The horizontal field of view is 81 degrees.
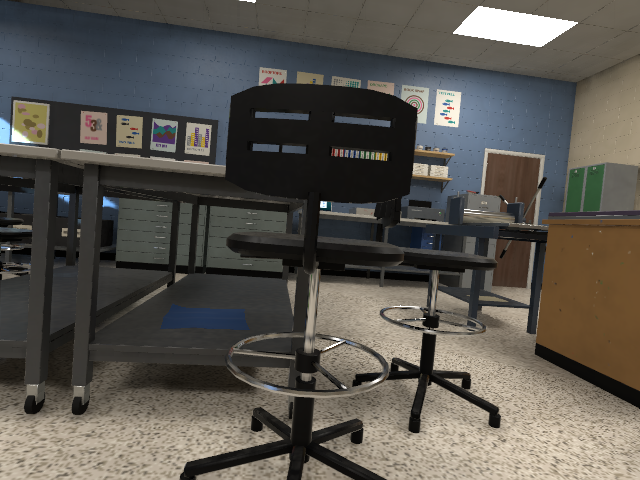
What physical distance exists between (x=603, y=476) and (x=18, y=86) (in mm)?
6684

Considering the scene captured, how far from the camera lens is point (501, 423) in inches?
59.79

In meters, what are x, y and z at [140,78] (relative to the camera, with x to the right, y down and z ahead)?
(-2.421, -2.178, 5.068)

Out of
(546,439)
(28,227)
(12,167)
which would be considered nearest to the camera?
(12,167)

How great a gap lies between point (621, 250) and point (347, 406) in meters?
1.612

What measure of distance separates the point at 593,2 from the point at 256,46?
155.66 inches

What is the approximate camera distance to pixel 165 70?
5103mm

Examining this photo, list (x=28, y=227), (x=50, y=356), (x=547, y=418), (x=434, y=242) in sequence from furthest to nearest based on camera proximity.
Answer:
(x=28, y=227), (x=434, y=242), (x=50, y=356), (x=547, y=418)

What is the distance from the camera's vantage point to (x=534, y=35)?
460.3 cm

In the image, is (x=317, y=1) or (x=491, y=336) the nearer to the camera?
(x=491, y=336)

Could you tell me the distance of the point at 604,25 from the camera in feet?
14.019

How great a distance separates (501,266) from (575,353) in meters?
3.933

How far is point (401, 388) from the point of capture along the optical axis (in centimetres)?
177.4

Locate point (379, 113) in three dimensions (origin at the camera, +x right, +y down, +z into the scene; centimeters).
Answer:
(12.4, -26.4, 78.5)

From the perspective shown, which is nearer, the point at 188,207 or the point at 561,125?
the point at 188,207

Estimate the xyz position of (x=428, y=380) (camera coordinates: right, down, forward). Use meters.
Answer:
(0.470, 0.609, 1.630)

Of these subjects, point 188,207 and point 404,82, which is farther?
point 404,82

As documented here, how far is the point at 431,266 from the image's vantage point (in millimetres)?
1584

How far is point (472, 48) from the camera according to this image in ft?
16.564

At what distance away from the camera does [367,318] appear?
3.089 metres

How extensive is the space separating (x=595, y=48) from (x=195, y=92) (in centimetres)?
524.7

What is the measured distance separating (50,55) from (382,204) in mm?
5528

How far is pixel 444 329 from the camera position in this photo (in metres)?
2.944
